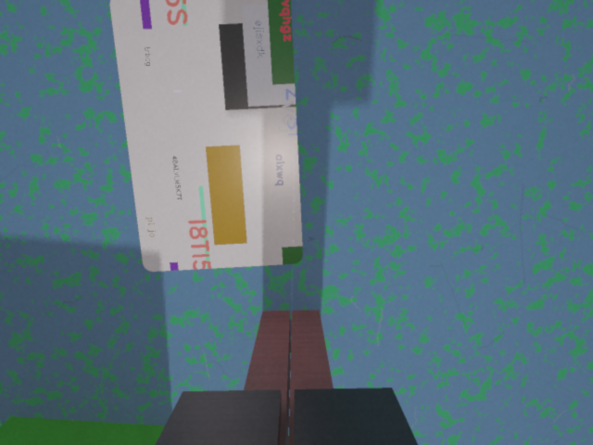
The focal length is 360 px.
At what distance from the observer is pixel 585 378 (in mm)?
133

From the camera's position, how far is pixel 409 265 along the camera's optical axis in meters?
0.124

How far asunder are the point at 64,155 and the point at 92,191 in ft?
0.046

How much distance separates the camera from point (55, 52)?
0.110m

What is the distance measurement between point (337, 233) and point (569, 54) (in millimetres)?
92

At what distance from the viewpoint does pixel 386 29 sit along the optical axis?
0.364 ft

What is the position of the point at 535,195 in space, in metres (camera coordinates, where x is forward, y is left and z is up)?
(0.121, -0.080, 0.009)

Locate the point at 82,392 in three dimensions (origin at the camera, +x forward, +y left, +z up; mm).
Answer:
(130, 77, -61)

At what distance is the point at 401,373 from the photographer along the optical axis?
13.1 centimetres

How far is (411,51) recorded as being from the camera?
0.112m

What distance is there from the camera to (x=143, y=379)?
0.129 meters

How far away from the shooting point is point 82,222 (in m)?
0.119

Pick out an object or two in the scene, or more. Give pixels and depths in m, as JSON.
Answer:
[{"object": "card", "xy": [210, 131], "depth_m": 0.114}]

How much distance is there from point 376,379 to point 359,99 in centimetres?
9.8
